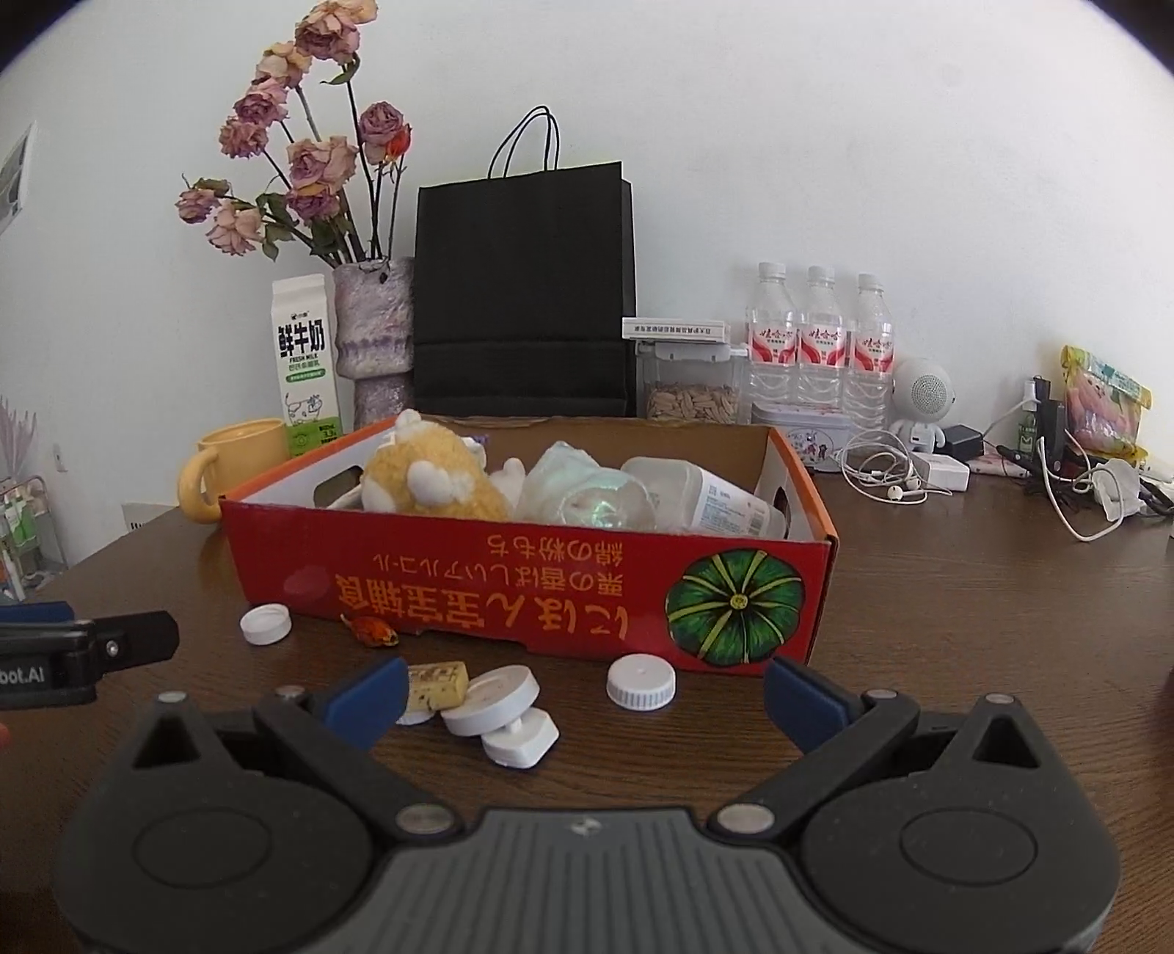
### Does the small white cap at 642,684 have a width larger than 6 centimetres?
no

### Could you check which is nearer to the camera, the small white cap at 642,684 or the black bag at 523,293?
the small white cap

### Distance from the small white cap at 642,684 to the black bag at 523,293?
47.2 centimetres

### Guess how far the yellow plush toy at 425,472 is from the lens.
23.4 centimetres

